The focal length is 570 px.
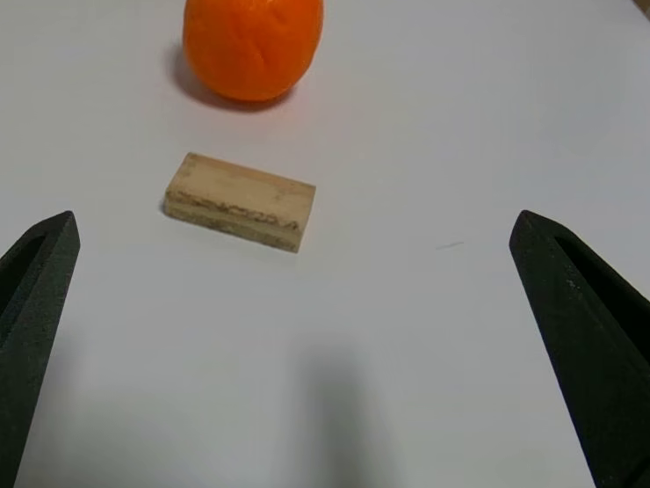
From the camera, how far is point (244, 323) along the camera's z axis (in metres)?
0.22

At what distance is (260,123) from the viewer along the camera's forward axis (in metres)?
0.31

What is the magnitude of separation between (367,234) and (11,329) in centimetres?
20.2

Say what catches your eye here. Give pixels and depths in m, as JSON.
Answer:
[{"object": "wooden block", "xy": [241, 200], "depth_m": 0.247}]

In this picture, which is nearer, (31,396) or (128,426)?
(31,396)

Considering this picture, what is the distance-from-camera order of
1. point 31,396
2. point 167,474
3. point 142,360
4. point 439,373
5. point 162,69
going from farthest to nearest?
point 162,69 > point 439,373 > point 142,360 > point 167,474 > point 31,396

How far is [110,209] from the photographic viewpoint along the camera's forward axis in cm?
24.6

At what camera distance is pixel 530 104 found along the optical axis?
0.38 meters

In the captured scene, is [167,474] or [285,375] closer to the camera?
[167,474]

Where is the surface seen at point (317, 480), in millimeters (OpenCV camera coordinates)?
(-3, 78, 187)

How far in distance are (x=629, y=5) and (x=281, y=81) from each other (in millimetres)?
375

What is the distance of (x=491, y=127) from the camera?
13.88 inches

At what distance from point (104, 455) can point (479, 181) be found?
22.9 centimetres

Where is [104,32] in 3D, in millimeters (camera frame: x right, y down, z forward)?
(-140, -134, 345)

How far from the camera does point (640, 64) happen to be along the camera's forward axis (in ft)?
1.47

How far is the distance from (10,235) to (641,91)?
0.41m

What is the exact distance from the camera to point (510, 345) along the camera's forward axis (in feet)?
0.80

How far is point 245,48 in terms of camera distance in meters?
0.28
